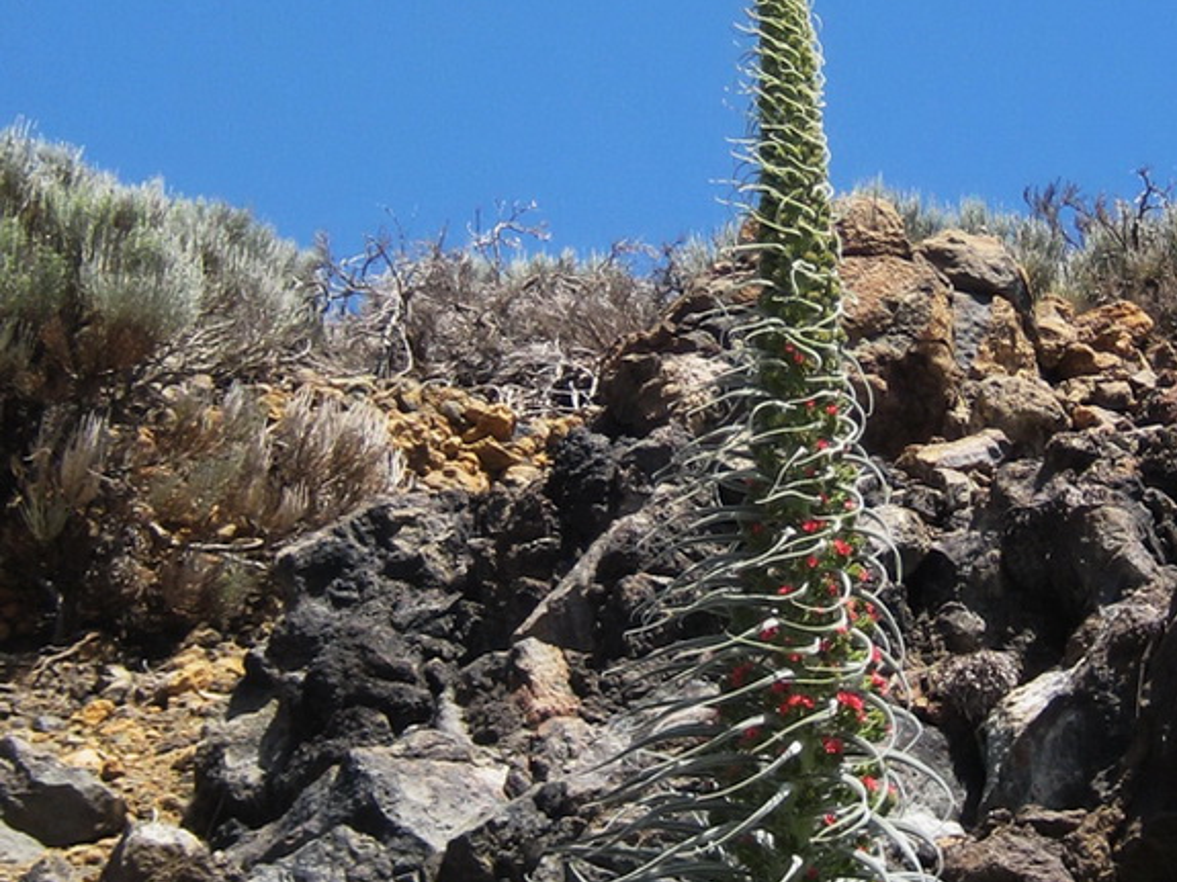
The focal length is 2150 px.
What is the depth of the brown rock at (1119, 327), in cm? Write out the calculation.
Edge pixels: (1077, 328), (1154, 328)
Actual span ≈ 24.7 cm
Span in the image = 1154 − 1077 = 77 px
Distance = focal length × actual span ÷ span in the image = 2150 × 24.7 ÷ 77 = 689.7 cm
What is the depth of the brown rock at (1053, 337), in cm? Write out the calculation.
Edge pixels: (1053, 296), (1059, 378)
Actual span ≈ 24.9 cm
Span in the image = √((1059 − 1053)² + (378 − 296)²) = 82 px
Distance = focal length × actual span ÷ span in the image = 2150 × 24.9 ÷ 82 = 652.9 cm
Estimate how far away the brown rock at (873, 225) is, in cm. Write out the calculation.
Edge pixels: (834, 225), (906, 225)
Actual span ≈ 19.3 cm
Span in the image = 906 − 834 = 72 px
Distance = focal length × actual span ÷ span in the image = 2150 × 19.3 ÷ 72 = 576.3 cm
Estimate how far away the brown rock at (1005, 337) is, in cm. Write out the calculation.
Edge pixels: (1000, 297), (1000, 375)
Actual span ≈ 21.9 cm
Span in the image = 375 − 297 = 78 px
Distance = focal length × actual span ÷ span in the image = 2150 × 21.9 ÷ 78 = 603.7 cm
